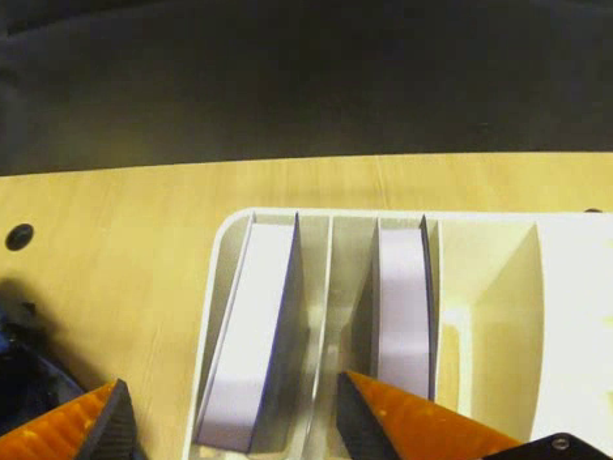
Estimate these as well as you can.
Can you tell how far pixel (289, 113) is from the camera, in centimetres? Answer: Around 46.9 centimetres.
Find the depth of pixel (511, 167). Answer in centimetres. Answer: Around 55.2 centimetres.
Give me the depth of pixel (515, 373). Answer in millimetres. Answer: Around 299 millimetres.
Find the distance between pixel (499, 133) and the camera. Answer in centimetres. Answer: Around 51.3 centimetres.
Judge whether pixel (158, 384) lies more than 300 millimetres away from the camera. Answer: Yes.
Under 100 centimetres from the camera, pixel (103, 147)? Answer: Yes.
